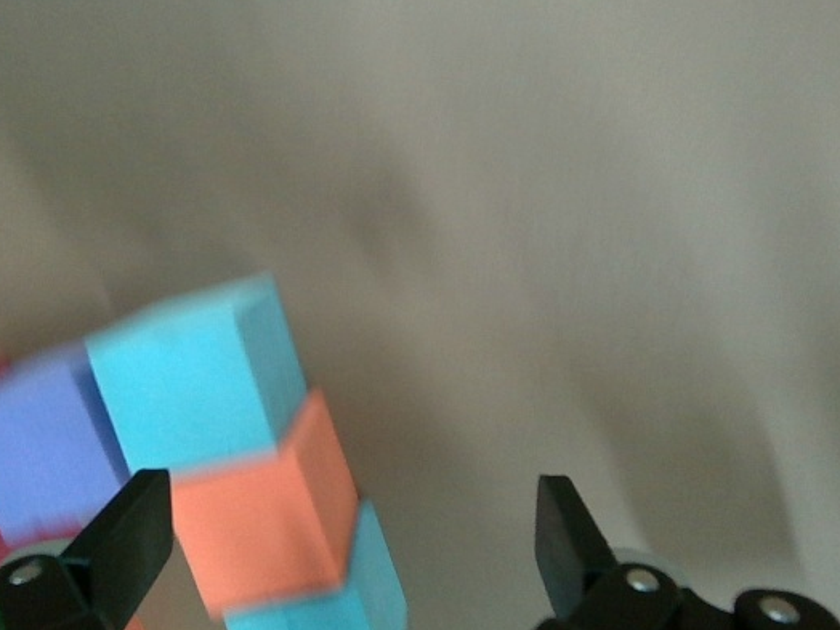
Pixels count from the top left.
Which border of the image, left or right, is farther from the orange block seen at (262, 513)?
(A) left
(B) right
(B)
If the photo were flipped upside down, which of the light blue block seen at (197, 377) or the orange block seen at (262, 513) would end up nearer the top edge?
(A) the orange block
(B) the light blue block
(A)
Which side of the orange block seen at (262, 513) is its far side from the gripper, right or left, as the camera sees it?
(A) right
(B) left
(B)
